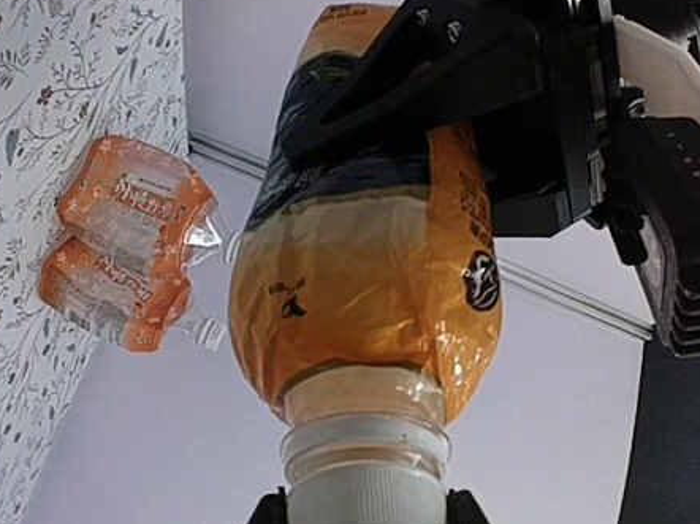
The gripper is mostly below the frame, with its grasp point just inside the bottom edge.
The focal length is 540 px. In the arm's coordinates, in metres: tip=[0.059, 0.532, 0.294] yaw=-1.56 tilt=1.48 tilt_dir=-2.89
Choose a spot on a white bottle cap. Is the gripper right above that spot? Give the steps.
White bottle cap: at (366, 520)
Going straight down, the gripper lands: left of the picture
Error right in the picture ≈ 0.009 m
Error up in the picture ≈ 0.013 m
Picture right, in the arm's axes = (cos(yaw), sin(yaw)) = (cos(-1.56), sin(-1.56)) = (0.011, -1.000)
Picture up, in the arm's axes = (-sin(yaw), cos(yaw)) = (1.000, 0.011)
Move = error right × picture right + error up × picture up = 0.009 × (0.011, -1.000) + 0.013 × (1.000, 0.011) = (0.013, -0.009) m
Target = tip + move = (0.059, 0.532) + (0.013, -0.009) = (0.072, 0.523) m
Distance to move = √(0.013² + (-0.009)²) = 0.016 m
Lined up (within 0.02 m)? 0.016 < 0.02, so yes
